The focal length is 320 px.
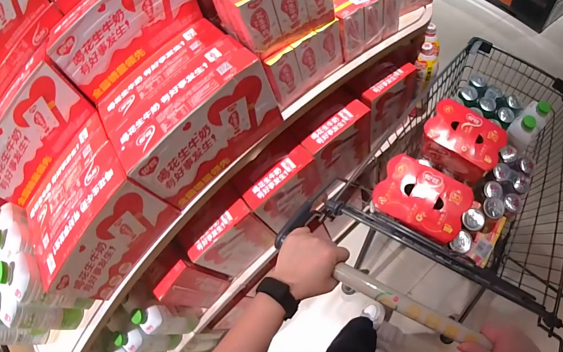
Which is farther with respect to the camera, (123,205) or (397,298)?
(123,205)

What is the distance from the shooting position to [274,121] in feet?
2.064

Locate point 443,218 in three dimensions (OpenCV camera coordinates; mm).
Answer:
(327, 82, 586)

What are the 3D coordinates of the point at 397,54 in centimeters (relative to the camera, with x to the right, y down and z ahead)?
(30.8, -36.5, 84.2)

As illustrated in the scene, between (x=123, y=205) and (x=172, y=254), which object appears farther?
(x=172, y=254)

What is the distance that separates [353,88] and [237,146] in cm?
36.1

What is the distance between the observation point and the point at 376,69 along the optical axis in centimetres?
81.4

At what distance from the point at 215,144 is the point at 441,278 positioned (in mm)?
1221

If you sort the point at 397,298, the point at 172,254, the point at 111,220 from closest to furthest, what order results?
the point at 397,298 < the point at 111,220 < the point at 172,254

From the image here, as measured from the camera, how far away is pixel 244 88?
51.9 cm

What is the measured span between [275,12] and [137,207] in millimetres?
388

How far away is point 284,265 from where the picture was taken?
420 mm

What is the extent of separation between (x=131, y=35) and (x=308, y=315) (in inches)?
50.76

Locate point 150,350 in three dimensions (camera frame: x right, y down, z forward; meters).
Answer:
(-0.434, 0.481, 0.809)

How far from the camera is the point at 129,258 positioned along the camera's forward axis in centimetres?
57.8

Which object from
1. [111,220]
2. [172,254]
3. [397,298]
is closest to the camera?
[397,298]

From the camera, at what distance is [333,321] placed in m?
1.316

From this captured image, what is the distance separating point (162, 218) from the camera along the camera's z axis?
0.598 meters

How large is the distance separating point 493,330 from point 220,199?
607 millimetres

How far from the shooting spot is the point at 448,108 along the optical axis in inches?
28.15

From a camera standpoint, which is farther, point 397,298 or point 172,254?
point 172,254

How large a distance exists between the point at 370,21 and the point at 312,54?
156 millimetres

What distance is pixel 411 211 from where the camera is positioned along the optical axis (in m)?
0.611
